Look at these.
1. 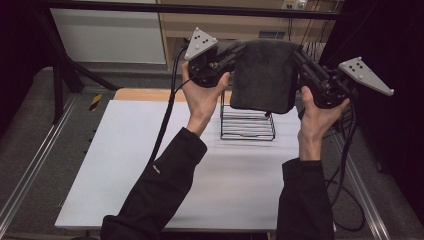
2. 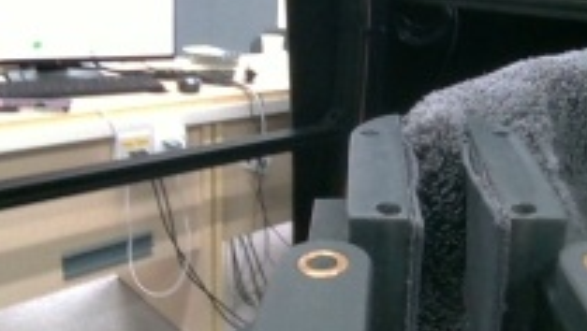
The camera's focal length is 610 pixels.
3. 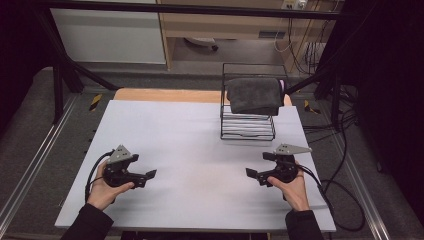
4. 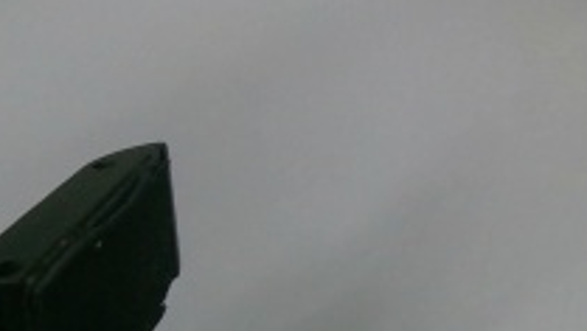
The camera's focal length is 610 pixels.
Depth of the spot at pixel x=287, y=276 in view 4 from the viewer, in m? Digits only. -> 0.16
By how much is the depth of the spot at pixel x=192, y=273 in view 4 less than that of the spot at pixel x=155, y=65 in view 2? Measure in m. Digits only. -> 1.60
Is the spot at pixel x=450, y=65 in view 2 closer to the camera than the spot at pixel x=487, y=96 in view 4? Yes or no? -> No
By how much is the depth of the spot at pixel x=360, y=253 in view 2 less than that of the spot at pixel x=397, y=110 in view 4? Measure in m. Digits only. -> 0.12
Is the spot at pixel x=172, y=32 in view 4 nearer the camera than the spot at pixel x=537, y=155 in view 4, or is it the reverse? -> spot at pixel x=537, y=155 in view 4
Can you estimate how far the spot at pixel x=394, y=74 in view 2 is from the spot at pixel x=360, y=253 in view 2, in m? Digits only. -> 1.38
